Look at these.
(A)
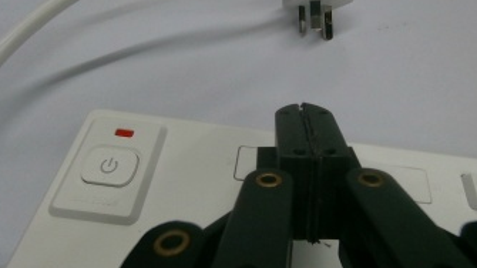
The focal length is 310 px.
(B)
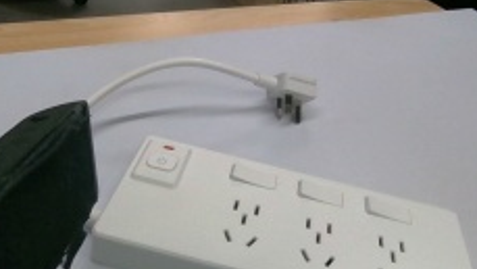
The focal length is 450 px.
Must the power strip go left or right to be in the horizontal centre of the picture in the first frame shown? right
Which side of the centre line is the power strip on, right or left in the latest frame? right
